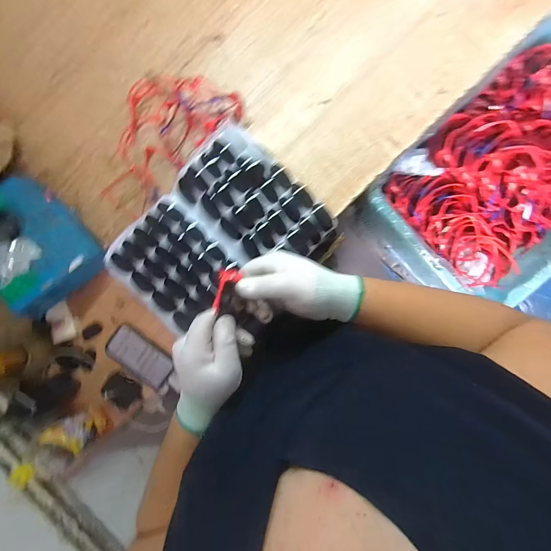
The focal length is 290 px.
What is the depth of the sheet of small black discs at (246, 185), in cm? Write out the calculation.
Edges: (202, 147), (322, 261)
True size across the line of sight ~ 32.7 cm
Size in pixels = sqrt((322 - 202)**2 + (261 - 147)**2) = 166 px
Depth = focal length * true size / size in pixels = 290 * 32.7 / 166 = 57.1 cm
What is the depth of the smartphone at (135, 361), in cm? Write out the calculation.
Edges: (110, 336), (168, 380)
True size across the line of sight ~ 16.6 cm
Size in pixels = sqrt((168 - 110)**2 + (380 - 336)**2) = 73 px
Depth = focal length * true size / size in pixels = 290 * 16.6 / 73 = 65.9 cm
